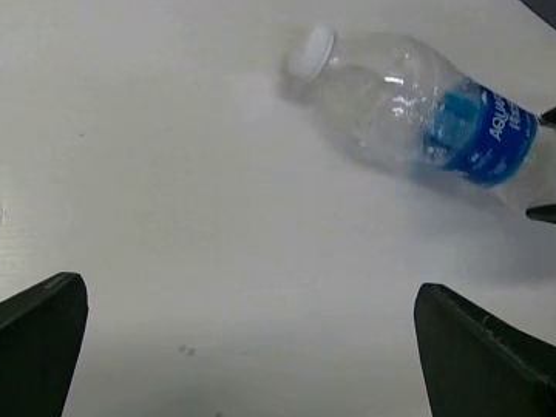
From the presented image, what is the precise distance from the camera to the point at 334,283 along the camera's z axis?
1.201 feet

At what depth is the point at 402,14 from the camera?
426 millimetres

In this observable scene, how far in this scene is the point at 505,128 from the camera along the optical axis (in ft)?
1.12

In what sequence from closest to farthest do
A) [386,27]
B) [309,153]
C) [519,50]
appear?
[309,153]
[386,27]
[519,50]

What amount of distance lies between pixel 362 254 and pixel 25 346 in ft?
0.93

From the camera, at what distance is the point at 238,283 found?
1.114ft

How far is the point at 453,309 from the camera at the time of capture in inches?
4.80

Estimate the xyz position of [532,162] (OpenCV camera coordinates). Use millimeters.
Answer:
(154, -28, 370)

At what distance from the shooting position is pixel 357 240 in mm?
378

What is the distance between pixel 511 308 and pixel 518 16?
8.98 inches

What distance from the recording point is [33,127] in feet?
1.00

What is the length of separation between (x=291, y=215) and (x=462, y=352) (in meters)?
0.25

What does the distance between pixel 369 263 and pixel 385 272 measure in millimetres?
13

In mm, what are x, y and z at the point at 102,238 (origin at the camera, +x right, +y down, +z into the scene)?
(-90, 16, 311)

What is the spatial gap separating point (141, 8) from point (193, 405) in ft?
0.72

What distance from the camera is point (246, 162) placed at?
354 mm

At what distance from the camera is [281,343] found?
0.34 m

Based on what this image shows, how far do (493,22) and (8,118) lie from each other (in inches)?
13.91

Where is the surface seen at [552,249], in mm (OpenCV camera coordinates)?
(205, 31, 452)

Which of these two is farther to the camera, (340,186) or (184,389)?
(340,186)

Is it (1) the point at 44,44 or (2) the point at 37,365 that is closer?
(2) the point at 37,365

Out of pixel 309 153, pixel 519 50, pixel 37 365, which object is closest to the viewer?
pixel 37 365

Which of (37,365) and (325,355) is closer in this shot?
(37,365)
